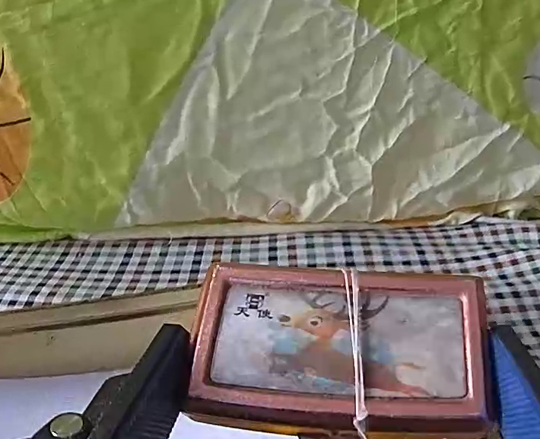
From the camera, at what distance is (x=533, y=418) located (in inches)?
2.90

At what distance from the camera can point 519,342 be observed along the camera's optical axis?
0.312ft

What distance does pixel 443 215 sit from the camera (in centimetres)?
38.3

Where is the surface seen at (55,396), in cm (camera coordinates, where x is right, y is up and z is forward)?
(-11.2, -9.0, 21.1)

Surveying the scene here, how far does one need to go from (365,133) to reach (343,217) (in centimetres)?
7.1

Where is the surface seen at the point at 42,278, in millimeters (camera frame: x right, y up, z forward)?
(-174, -44, 324)

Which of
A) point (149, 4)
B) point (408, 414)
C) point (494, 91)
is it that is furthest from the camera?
point (494, 91)

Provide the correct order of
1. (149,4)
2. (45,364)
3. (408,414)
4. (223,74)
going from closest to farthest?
1. (408,414)
2. (45,364)
3. (149,4)
4. (223,74)

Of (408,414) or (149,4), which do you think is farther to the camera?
(149,4)

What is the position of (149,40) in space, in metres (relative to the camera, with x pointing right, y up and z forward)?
(-0.083, 0.118, 0.291)

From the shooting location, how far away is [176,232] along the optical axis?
14.31 inches

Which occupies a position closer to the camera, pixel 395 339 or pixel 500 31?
pixel 395 339

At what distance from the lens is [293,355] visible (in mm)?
107

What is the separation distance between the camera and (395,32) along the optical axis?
310 mm

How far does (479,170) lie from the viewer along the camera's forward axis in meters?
0.363

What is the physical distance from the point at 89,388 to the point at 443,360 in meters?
0.187

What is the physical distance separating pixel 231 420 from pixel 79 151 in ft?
0.869

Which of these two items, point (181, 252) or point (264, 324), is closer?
point (264, 324)

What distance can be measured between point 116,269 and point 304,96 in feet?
0.615

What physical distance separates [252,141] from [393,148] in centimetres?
10.8

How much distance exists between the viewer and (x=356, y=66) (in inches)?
12.49

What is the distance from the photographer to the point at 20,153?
305mm

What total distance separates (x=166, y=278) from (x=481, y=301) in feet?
0.829
